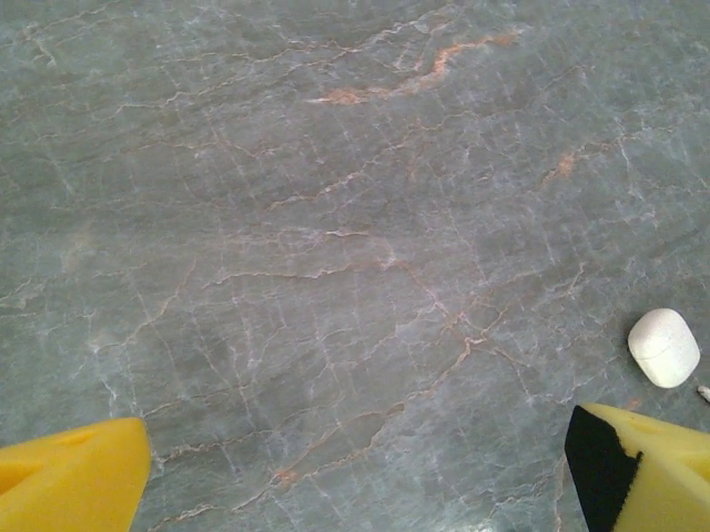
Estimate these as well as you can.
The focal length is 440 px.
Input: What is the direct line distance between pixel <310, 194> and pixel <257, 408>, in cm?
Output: 11.5
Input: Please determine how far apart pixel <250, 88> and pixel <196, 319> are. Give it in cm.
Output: 13.0
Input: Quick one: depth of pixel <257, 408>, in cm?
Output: 21.1
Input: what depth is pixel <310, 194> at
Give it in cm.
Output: 24.0
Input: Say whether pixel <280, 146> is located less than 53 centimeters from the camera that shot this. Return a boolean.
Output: true
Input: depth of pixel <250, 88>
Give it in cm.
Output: 24.0
